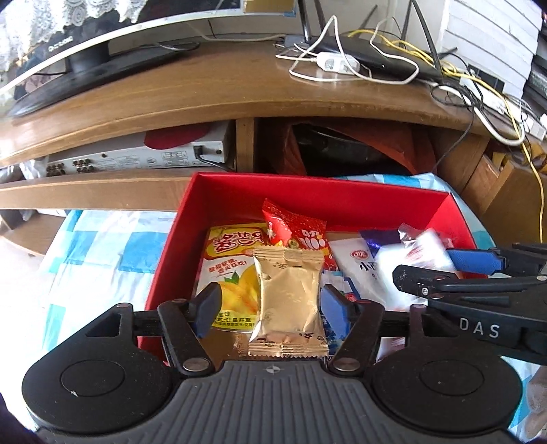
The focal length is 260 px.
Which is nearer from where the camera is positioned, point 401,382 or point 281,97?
point 401,382

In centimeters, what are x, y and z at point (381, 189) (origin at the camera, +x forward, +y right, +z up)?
(23.8, 10.8, 4.1)

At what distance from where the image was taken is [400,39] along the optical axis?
366 mm

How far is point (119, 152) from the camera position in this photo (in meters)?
0.28

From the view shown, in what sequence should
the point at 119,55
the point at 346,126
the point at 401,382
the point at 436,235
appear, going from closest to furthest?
the point at 401,382 < the point at 436,235 < the point at 346,126 < the point at 119,55

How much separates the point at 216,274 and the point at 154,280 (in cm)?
5.2

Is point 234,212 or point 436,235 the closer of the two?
point 436,235

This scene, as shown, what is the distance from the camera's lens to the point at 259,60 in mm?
322

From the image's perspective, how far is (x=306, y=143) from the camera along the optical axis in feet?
1.12

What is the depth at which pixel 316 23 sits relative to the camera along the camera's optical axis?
1.326 feet

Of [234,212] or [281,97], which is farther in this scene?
[234,212]

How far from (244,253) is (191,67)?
0.29 m

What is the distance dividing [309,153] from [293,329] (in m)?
0.27

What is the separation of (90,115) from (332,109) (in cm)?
27.2

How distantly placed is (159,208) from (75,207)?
0.15m

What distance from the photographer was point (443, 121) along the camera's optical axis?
9.61 inches

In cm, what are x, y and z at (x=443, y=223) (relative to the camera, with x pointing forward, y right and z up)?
(24.1, 19.1, 0.7)

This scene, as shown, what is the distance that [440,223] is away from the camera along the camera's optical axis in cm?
24.7

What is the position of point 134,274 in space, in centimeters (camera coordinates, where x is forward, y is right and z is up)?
(23.8, -14.5, -4.6)

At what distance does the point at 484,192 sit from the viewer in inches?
13.18

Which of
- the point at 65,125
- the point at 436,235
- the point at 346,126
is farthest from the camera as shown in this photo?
the point at 346,126

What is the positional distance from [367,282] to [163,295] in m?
0.17

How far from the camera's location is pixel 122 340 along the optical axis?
64mm
